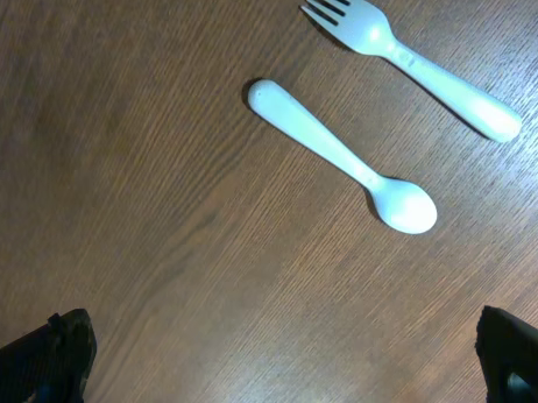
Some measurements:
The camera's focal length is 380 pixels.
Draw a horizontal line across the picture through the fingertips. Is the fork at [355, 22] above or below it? Above
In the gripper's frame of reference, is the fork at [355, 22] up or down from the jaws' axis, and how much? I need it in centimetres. Up by 7.0 centimetres
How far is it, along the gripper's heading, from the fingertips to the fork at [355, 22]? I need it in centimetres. 16.7 centimetres
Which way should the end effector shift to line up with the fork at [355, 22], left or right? Right
